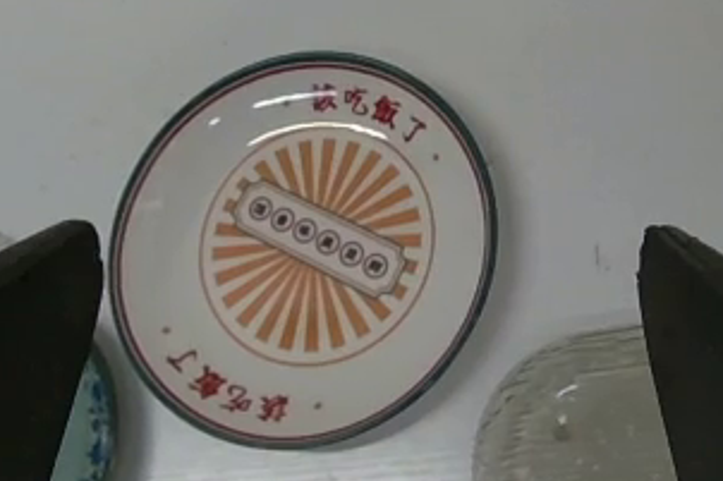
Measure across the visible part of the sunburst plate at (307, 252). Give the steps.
Actual size: about 19.6 cm
Opposite edges: (302, 56), (302, 446)
Size in pixels = 446 - 56 = 390 px
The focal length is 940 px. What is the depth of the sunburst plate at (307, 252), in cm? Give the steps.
Distance from the camera = focal length * actual size / size in pixels = 940 * 19.6 / 390 = 47.2 cm
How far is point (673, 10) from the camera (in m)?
0.484
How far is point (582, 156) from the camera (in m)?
0.465
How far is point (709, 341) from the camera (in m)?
0.115
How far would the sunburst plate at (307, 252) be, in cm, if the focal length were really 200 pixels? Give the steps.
Distance from the camera = focal length * actual size / size in pixels = 200 * 19.6 / 390 = 10.1 cm
